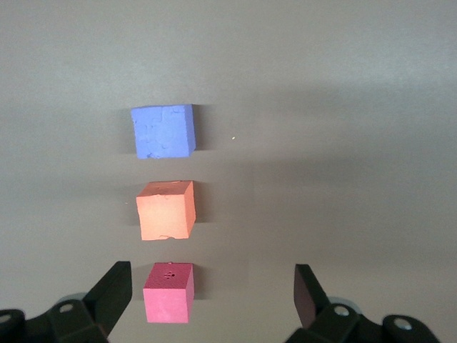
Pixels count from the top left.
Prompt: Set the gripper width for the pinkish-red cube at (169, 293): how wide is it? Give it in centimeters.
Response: 7.5 centimeters

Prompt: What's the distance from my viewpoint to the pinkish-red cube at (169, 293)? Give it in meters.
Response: 0.382 meters

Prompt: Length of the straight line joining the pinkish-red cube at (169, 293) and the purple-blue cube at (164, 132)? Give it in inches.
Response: 8.7 inches

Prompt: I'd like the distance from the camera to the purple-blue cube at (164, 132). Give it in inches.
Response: 12.5 inches

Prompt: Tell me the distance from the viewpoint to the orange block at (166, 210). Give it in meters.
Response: 0.345 meters

